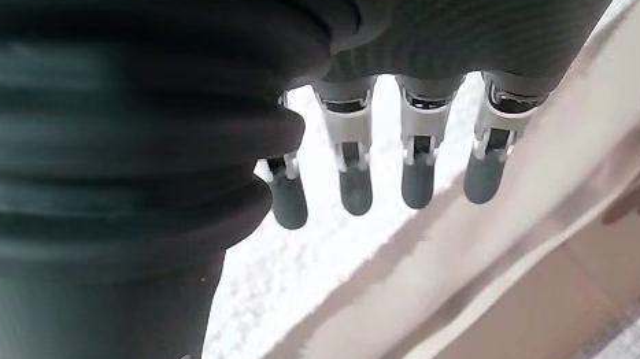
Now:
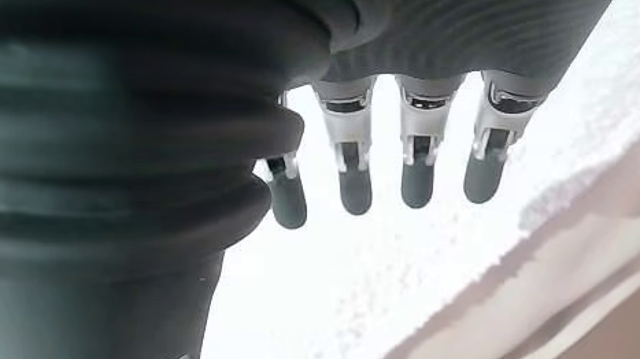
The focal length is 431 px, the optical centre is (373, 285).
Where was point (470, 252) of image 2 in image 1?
[365, 231]
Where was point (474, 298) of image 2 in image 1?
[373, 275]
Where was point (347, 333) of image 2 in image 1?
[245, 313]
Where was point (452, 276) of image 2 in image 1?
[349, 254]
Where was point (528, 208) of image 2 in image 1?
hidden
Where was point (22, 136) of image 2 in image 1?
on the gripper
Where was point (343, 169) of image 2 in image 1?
on the gripper
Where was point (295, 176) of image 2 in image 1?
on the gripper
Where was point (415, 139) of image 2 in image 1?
on the gripper
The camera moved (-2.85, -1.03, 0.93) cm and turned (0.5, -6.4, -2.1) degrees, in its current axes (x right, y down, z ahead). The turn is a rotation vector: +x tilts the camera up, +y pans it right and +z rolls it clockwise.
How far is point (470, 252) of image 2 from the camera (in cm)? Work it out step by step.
Match in image 1: (365, 231)
Lens distortion: small
With the camera's turn undone = (365, 231) rotated by (-0.5, 6.4, 2.1) degrees = (415, 235)
Disparity in x = 415 - 470 = -55 px
Pixels from centre = 415 - 373 = 42 px
Depth = (focal length * move right - pixels from centre * move ahead) / disparity = (431 * (-2.85) - 42 * 0.93) / (-55) = (-1228.35 - 39.06) / (-55) = -1267.41 / (-55) = 23.0 cm
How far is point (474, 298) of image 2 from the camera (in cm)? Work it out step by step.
Match in image 1: (373, 275)
Lens distortion: small
With the camera's turn undone = (373, 275) rotated by (-0.5, 6.4, 2.1) degrees = (422, 280)
Disparity in x = 422 - 474 = -52 px
Pixels from centre = 422 - 373 = 49 px
Depth = (focal length * move right - pixels from centre * move ahead) / disparity = (431 * (-2.85) - 49 * 0.93) / (-52) = (-1228.35 - 45.57) / (-52) = -1273.92 / (-52) = 24.5 cm
